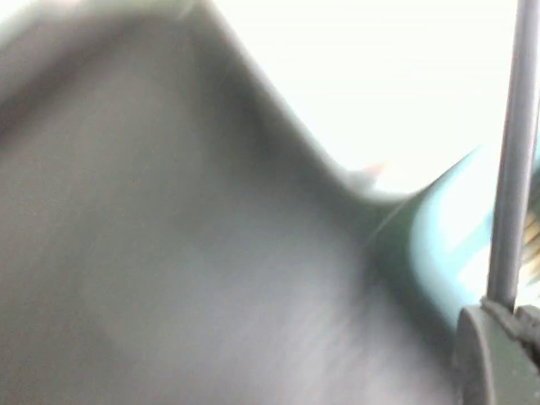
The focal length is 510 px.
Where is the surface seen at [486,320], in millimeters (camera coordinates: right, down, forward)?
(42, 23, 97)

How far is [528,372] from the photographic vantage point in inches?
3.26

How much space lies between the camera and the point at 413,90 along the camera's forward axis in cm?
25.2

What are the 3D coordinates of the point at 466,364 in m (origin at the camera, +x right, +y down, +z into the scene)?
(0.035, 0.029, 0.090)

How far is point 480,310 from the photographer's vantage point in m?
0.103

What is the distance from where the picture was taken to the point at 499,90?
0.252 metres

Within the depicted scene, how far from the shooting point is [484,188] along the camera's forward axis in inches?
9.45

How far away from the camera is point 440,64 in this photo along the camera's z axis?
258mm

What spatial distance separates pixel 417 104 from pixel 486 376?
0.618 ft

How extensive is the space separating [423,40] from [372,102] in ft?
0.158

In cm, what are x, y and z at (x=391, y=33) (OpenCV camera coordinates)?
(6.3, -8.8, 26.3)

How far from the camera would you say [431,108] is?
0.249m

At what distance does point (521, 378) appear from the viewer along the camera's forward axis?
0.082 m

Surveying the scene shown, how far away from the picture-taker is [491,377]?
0.266 ft
